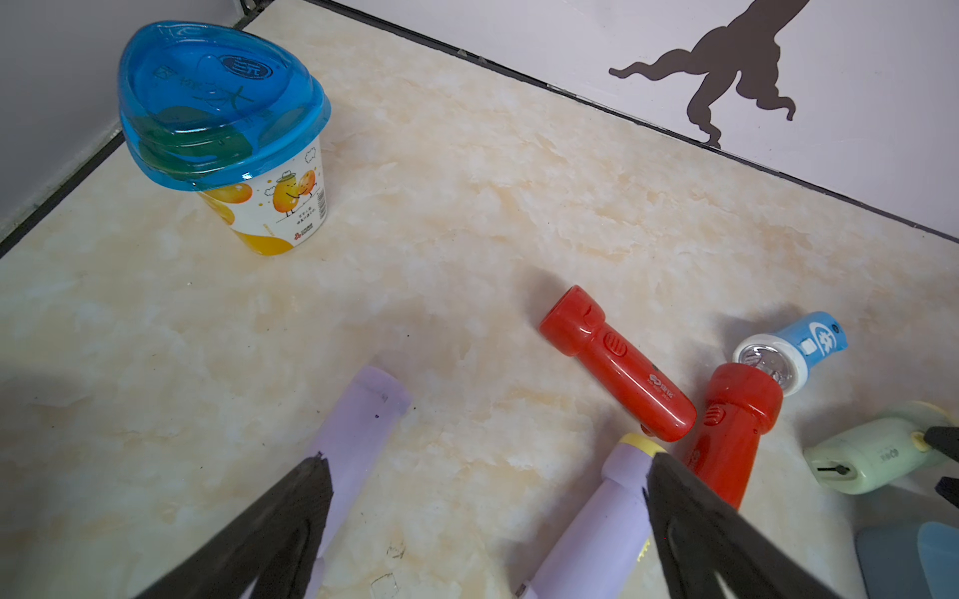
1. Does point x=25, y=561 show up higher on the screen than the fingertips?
No.
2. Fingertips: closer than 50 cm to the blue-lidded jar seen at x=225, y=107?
Yes.
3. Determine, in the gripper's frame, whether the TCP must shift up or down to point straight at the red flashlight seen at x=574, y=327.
down
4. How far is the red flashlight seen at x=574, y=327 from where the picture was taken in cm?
23.7
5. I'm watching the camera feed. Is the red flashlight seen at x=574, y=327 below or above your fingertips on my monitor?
Above.
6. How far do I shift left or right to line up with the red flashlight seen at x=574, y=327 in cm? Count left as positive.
-6.5
